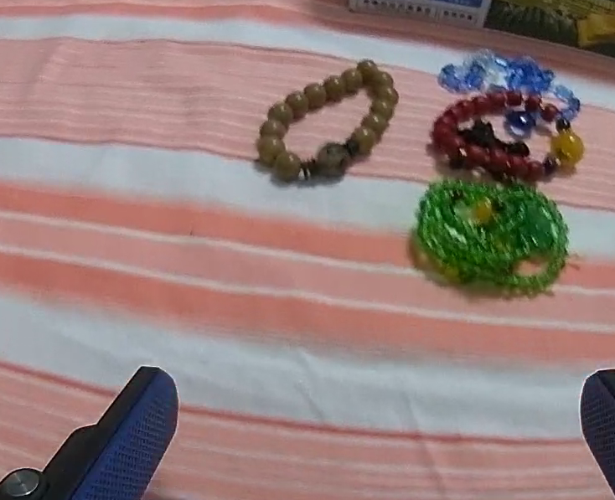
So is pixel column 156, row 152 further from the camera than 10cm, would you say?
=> Yes
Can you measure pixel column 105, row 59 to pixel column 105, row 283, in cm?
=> About 14.5cm
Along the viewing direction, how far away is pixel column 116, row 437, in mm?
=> About 88mm
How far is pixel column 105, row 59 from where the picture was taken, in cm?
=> About 25.8cm
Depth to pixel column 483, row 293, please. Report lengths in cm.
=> About 18.3cm
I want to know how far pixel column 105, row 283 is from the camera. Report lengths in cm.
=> About 18.0cm
